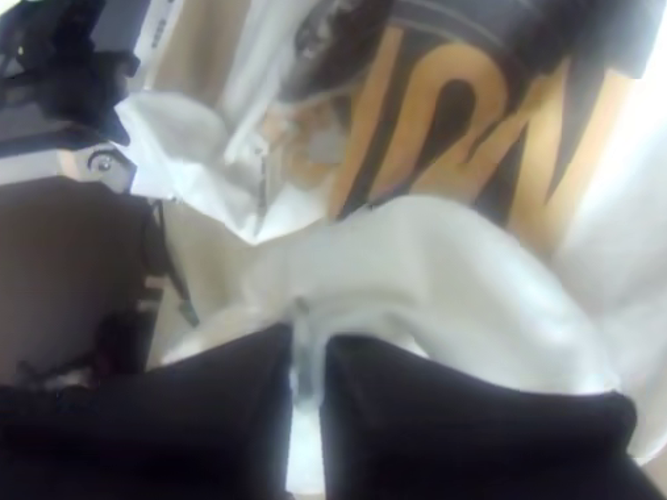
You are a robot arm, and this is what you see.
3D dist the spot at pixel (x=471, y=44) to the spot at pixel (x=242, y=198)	208 millimetres
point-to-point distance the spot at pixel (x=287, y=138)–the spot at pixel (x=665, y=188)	248 millimetres
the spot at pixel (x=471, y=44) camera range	181 millimetres
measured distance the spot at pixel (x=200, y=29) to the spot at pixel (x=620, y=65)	553 millimetres
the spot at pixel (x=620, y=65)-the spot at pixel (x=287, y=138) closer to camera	The spot at pixel (x=620, y=65)
